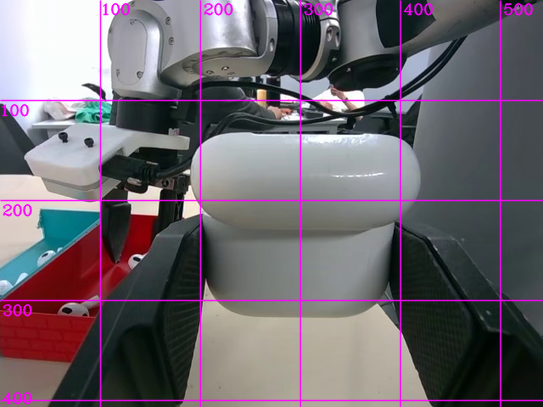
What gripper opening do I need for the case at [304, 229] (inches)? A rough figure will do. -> 2
